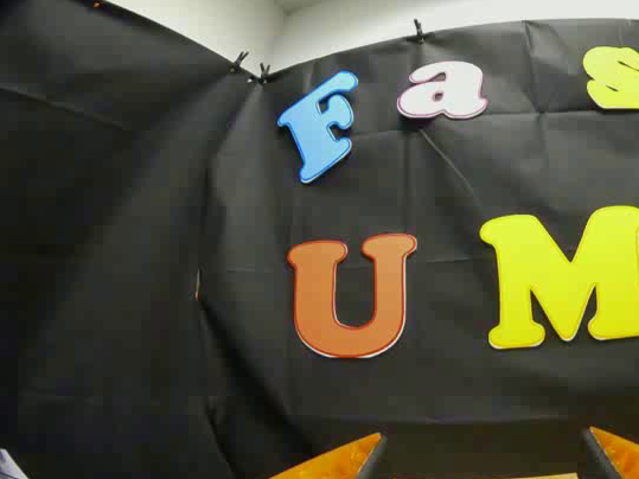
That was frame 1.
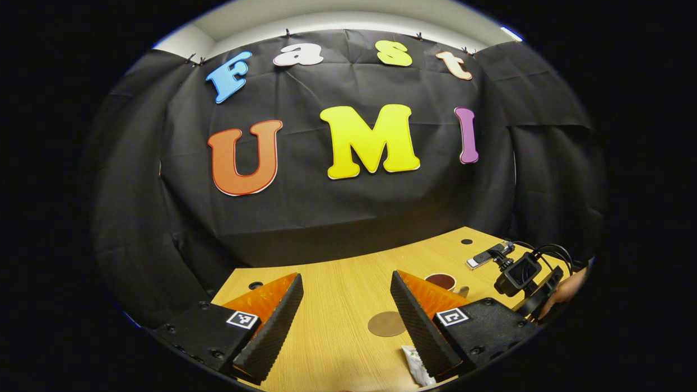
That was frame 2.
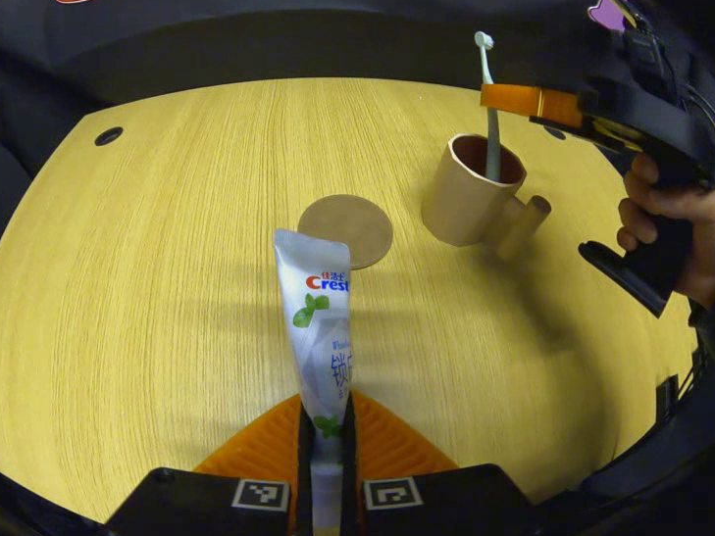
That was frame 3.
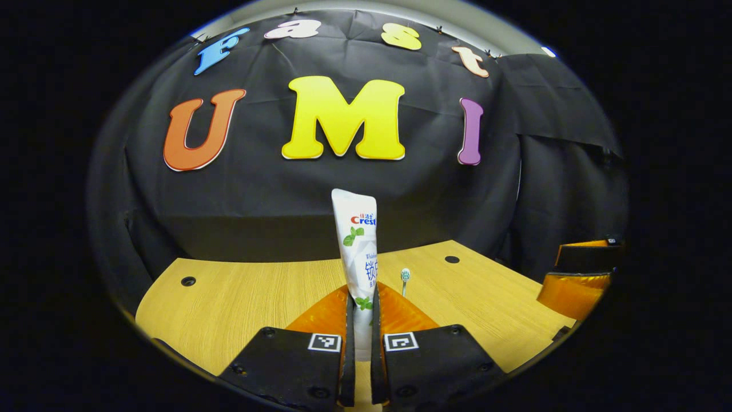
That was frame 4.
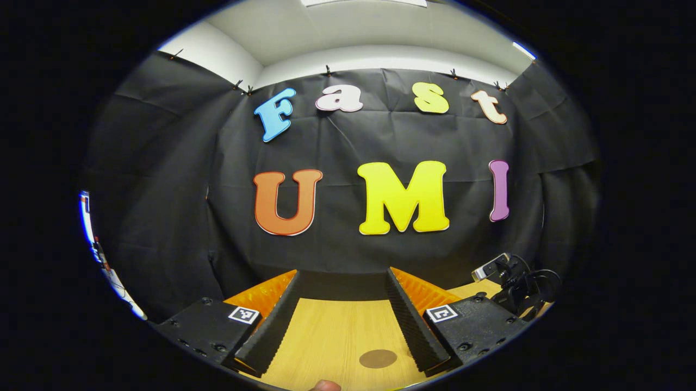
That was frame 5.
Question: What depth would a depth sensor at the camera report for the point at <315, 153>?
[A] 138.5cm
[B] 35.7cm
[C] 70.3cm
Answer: [C]

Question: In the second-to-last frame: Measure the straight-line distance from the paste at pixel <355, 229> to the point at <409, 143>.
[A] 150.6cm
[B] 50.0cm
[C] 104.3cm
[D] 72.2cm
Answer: [B]

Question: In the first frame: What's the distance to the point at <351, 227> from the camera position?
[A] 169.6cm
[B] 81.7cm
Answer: [B]

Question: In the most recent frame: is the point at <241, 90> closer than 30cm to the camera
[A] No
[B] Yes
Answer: [A]

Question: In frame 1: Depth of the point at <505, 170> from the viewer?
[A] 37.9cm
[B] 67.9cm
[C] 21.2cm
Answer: [B]

